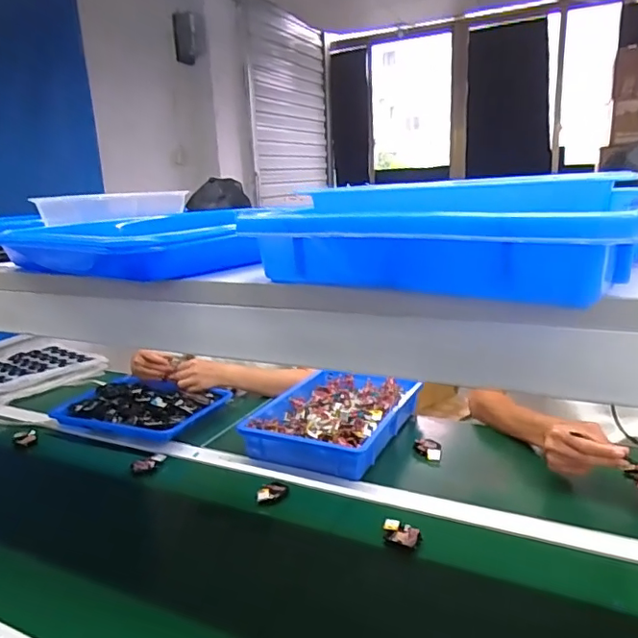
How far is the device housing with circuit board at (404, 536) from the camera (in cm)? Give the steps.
Edge pixels: (382, 526), (422, 539)
True size ≈ 5.8 cm
Apparent size = √((422 - 382)² + (539 - 526)²) = 42 px
Focal length ≈ 530 px
Distance from the camera = focal length × true size / apparent size = 530 × 5.8 / 42 = 73.2 cm
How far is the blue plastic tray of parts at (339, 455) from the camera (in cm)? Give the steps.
Edge pixels: (237, 430), (420, 382)
True size ≈ 37.3 cm
Apparent size = √((420 - 237)² + (430 - 382)²) = 189 px
Distance from the camera = focal length × true size / apparent size = 530 × 37.3 / 189 = 104.6 cm
